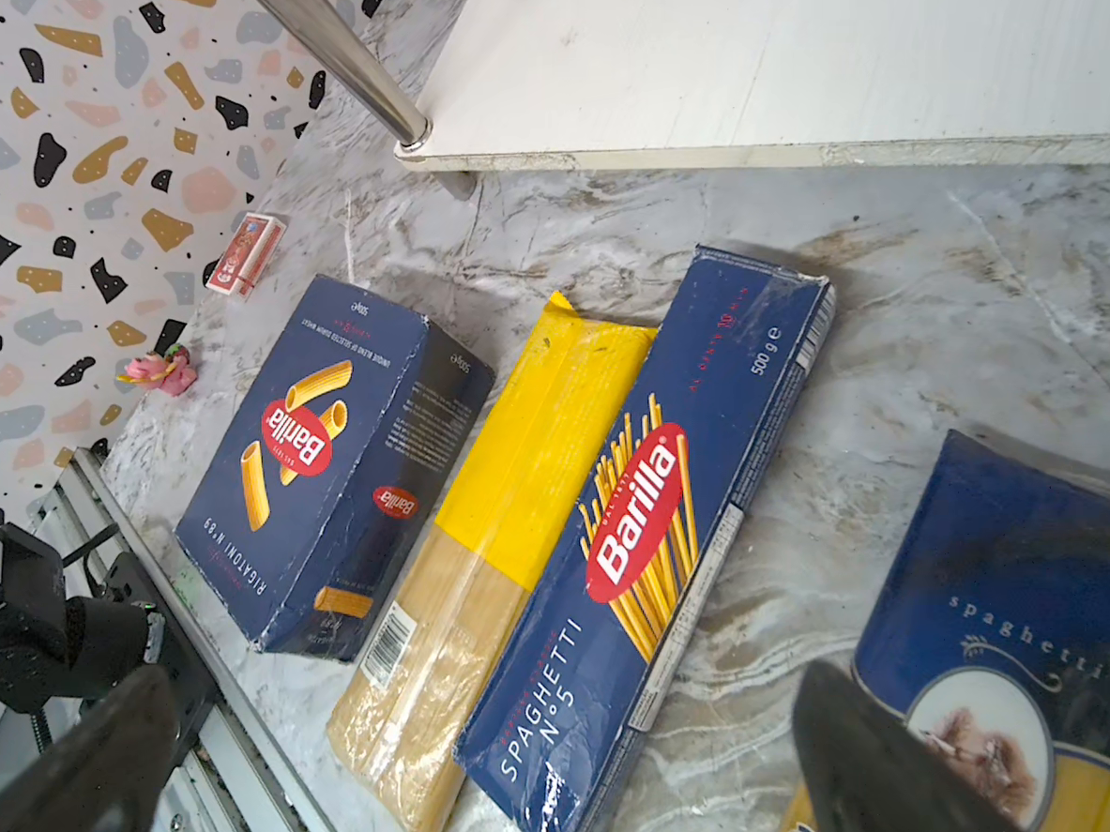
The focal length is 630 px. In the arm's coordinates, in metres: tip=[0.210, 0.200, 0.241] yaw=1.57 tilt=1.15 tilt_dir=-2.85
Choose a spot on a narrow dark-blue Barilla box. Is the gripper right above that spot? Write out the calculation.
Narrow dark-blue Barilla box: at (570, 703)
Spot straight below the gripper: (793, 769)
Gap right in the image: about -0.076 m
Gap up in the image: about 0.021 m
Image right, in the arm's axes = (cos(yaw), sin(yaw)) = (cos(1.57), sin(1.57)) = (0.001, 1.000)
Image up, in the arm's axes = (-sin(yaw), cos(yaw)) = (-1.000, 0.001)
Move = gap right * image right + gap up * image up = -0.076 * (0.001, 1.000) + 0.021 * (-1.000, 0.001) = (-0.021, -0.076) m
Target = tip + move = (0.210, 0.200) + (-0.021, -0.076) = (0.189, 0.124) m
Length of the move = sqrt((-0.021)^2 + (-0.076)^2) = 0.079 m
Lined up (within 0.02 m)? 0.079 >= 0.02, so no
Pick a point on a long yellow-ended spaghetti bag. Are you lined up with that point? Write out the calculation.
Long yellow-ended spaghetti bag: at (433, 653)
Spot straight below the gripper: (793, 769)
Gap right in the image: about -0.161 m
Gap up in the image: about 0.049 m
Image right, in the arm's axes = (cos(yaw), sin(yaw)) = (cos(1.57), sin(1.57)) = (0.001, 1.000)
Image up, in the arm's axes = (-sin(yaw), cos(yaw)) = (-1.000, 0.001)
Move = gap right * image right + gap up * image up = -0.161 * (0.001, 1.000) + 0.049 * (-1.000, 0.001) = (-0.049, -0.161) m
Target = tip + move = (0.210, 0.200) + (-0.049, -0.161) = (0.161, 0.039) m
Length of the move = sqrt((-0.049)^2 + (-0.161)^2) = 0.168 m
Lined up (within 0.02 m)? 0.168 >= 0.02, so no
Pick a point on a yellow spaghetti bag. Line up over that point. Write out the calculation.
Yellow spaghetti bag: at (1052, 610)
Spot straight below the gripper: (793, 769)
Gap right in the image: about 0.097 m
Gap up in the image: about 0.040 m
Image right, in the arm's axes = (cos(yaw), sin(yaw)) = (cos(1.57), sin(1.57)) = (0.001, 1.000)
Image up, in the arm's axes = (-sin(yaw), cos(yaw)) = (-1.000, 0.001)
Move = gap right * image right + gap up * image up = 0.097 * (0.001, 1.000) + 0.040 * (-1.000, 0.001) = (-0.040, 0.097) m
Target = tip + move = (0.210, 0.200) + (-0.040, 0.097) = (0.170, 0.297) m
Length of the move = sqrt((-0.040)^2 + 0.097^2) = 0.105 m
Lined up before moving (within 0.02 m)? 0.105 >= 0.02, so no
